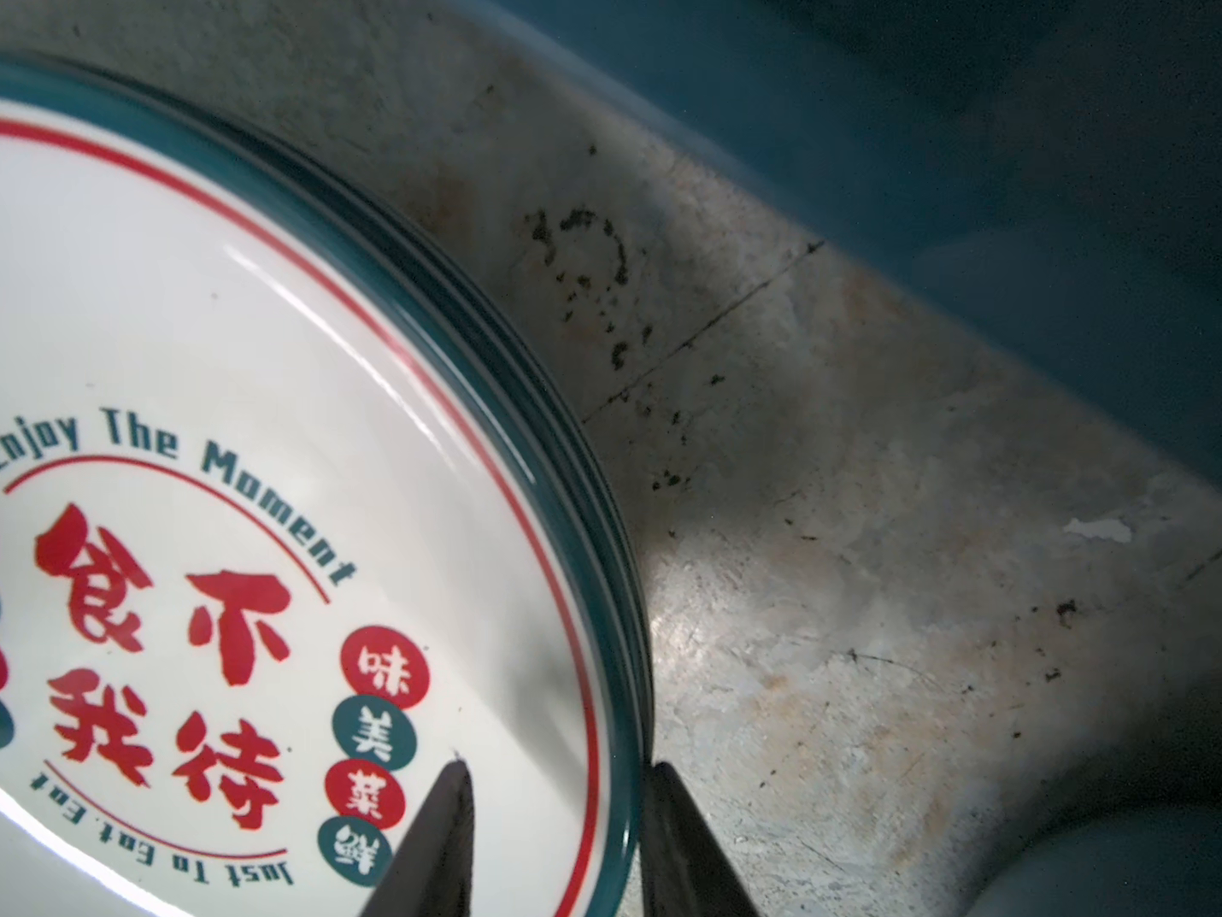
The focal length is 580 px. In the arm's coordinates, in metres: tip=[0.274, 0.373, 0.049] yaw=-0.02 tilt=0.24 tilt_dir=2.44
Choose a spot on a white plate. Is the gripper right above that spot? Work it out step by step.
White plate: pixel (167, 544)
Where the gripper would land: (552, 763)
Gap right in the picture ≈ -0.078 m
Gap up in the picture ≈ 0.028 m
Picture right, in the arm's axes = (cos(yaw), sin(yaw)) = (cos(-0.02), sin(-0.02)) = (1.000, -0.020)
Picture up, in the arm's axes = (-sin(yaw), cos(yaw)) = (0.020, 1.000)
Move = gap right × picture right + gap up × picture up = -0.078 × (1.000, -0.020) + 0.028 × (0.020, 1.000) = (-0.077, 0.030) m
Goal = tip + move = (0.274, 0.373) + (-0.077, 0.030) = (0.197, 0.403) m
Distance to move = √((-0.077)² + 0.030²) = 0.083 m
Lined up (within 0.02 m)? 0.083 ≥ 0.02, so no
